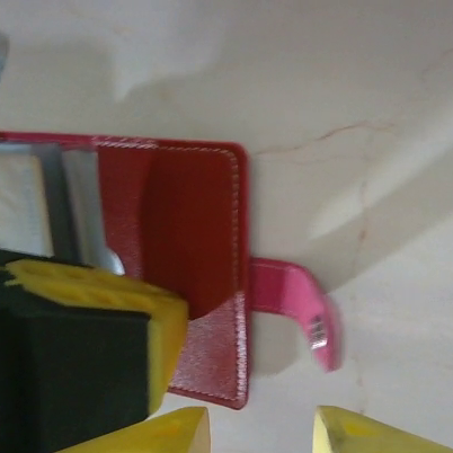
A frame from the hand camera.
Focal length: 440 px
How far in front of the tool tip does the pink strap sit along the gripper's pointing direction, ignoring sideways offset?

approx. 2.8 inches

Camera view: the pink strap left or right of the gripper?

right

